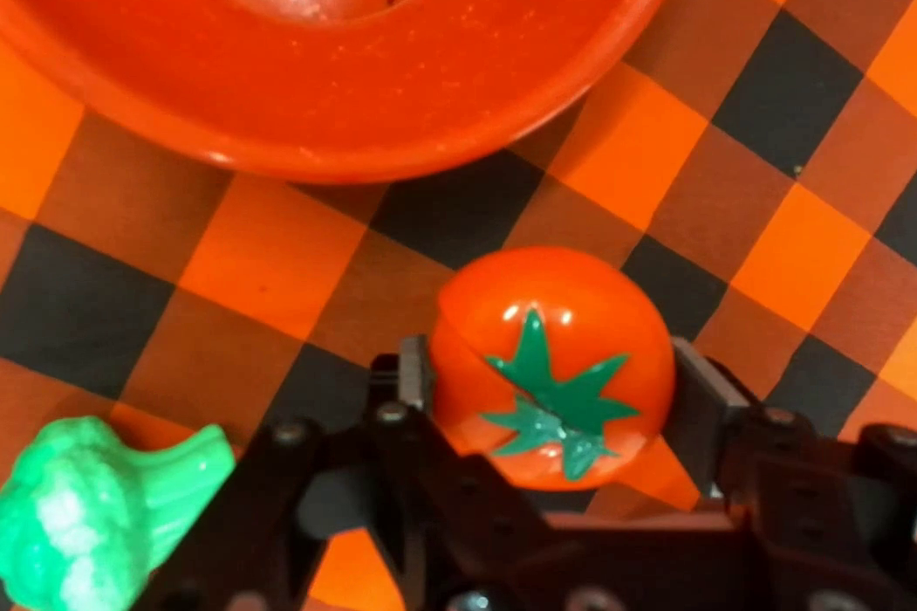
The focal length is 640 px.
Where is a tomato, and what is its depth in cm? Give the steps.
Pixel: (532, 285)
Edges: (552, 247), (552, 490)
Size in the image = 490 − 247 = 243 px
Real size ≈ 5.8 cm
Depth = focal length × real size ÷ size in the image = 640 × 5.8 ÷ 243 = 15.3 cm
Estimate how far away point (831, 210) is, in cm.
22.9
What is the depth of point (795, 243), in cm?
22.9
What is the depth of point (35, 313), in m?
0.184
